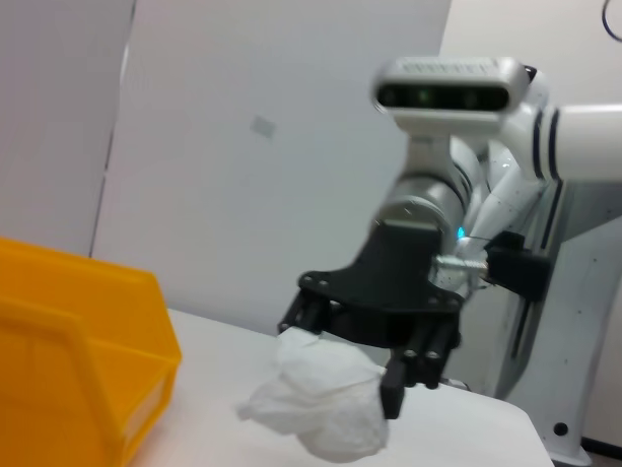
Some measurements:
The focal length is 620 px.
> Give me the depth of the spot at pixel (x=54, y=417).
35.7cm
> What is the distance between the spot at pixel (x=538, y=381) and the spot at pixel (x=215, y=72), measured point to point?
155.2cm
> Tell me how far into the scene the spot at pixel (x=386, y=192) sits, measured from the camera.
81.5cm
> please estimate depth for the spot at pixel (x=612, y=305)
190.5cm
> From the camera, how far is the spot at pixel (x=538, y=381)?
194.4cm
